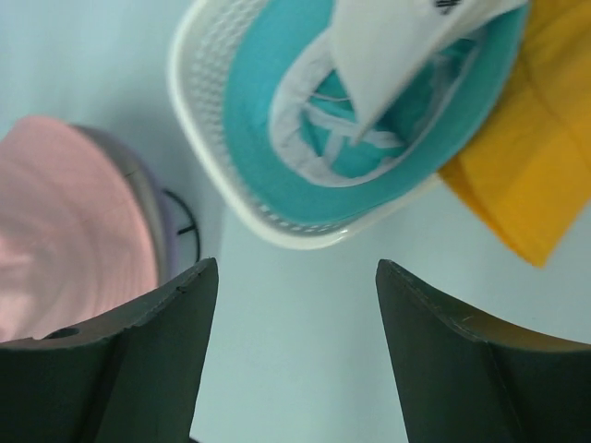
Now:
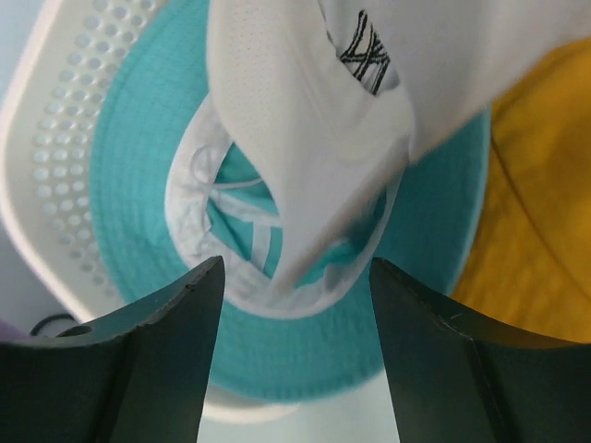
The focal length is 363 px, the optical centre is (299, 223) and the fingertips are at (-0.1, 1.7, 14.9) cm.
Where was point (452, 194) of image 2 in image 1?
[490, 79]
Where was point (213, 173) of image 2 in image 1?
[314, 86]
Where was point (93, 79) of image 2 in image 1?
out of view
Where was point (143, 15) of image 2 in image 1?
out of view
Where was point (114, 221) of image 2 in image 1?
[234, 102]
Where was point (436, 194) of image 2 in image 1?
[480, 82]
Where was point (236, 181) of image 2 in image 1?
[328, 96]
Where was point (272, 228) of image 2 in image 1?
[345, 137]
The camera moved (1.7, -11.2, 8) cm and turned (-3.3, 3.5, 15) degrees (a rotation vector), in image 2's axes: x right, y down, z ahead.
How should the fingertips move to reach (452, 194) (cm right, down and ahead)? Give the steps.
Same point in image 1: (490, 79)
Lens distortion: small
With the camera's turn undone = (490, 79) rotated by (3.3, -3.5, -15) degrees = (422, 16)
Disparity in y = 16 - 194 = -178 px
Pixels from centre = 16 - 223 = -207 px
Depth = (focal length × move down - pixels from centre × move ahead) / disparity = (363 × (-11.2) - (-207) × 8) / (-178) = (-4065.6 - (-1656)) / (-178) = -2409.6 / (-178) = 13.5 cm
Right of the camera = (x - centre x) × depth / focal length = (452 - 299) × 13.5 / 363 = 5.7 cm
Down from the camera = (y - centre y) × depth / focal length = (194 - 223) × 13.5 / 363 = -1.1 cm
From the fingertips = (right, down, depth) - fingertips = (5.7, -1.1, 13.5) - (-0.1, 1.7, 14.9) = (5.8, -2.8, -1.4) cm
Between the fingers? no
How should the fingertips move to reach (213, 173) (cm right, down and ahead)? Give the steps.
Same point in image 1: (314, 86)
Lens distortion: small
With the camera's turn undone = (314, 86) rotated by (3.3, -3.5, -15) degrees = (252, 65)
Disparity in y = 65 - 173 = -108 px
Pixels from centre = 65 - 223 = -158 px
Depth = (focal length × move down - pixels from centre × move ahead) / disparity = (363 × (-11.2) - (-158) × 8) / (-108) = (-4065.6 - (-1264)) / (-108) = -2801.6 / (-108) = 25.9 cm
Right of the camera = (x - centre x) × depth / focal length = (213 - 299) × 25.9 / 363 = -6.1 cm
Down from the camera = (y - centre y) × depth / focal length = (173 - 223) × 25.9 / 363 = -3.6 cm
From the fingertips = (right, down, depth) - fingertips = (-6.1, -3.6, 25.9) - (-0.1, 1.7, 14.9) = (-6.0, -5.3, 11.0) cm
Between the fingers? no
